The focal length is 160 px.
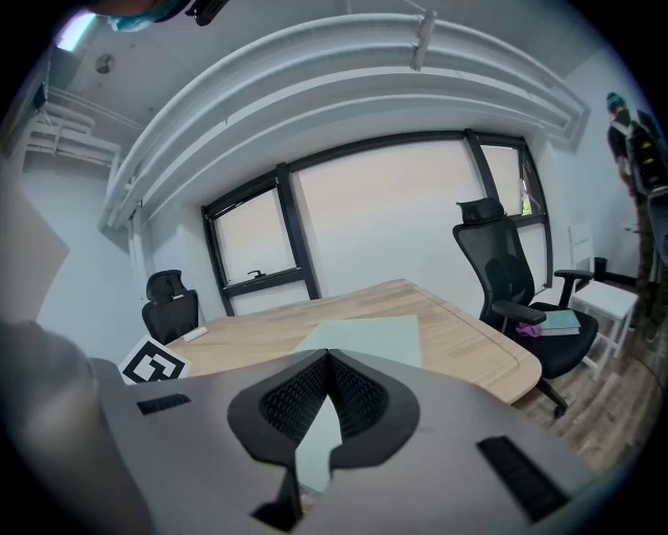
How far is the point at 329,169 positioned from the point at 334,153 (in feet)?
0.437

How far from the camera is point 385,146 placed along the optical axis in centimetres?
100.5

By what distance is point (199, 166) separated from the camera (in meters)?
0.881

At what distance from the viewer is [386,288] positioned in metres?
0.713

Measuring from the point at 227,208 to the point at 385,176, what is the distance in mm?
1335

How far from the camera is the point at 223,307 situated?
1260 millimetres

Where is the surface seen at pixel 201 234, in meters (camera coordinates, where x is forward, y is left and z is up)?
(1.168, 1.175, 0.307)

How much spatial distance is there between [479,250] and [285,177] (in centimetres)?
133.1

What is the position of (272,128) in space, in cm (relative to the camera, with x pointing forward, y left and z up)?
(81.3, 39.9, 94.2)

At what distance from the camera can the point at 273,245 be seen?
1205 mm

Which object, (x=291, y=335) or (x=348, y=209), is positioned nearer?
(x=291, y=335)

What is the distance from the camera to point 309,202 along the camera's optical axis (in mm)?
1140

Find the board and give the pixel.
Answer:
(365, 335)

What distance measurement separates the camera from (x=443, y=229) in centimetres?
101.7

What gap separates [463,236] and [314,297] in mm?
1010

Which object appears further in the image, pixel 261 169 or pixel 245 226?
pixel 245 226

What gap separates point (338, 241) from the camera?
1.138m
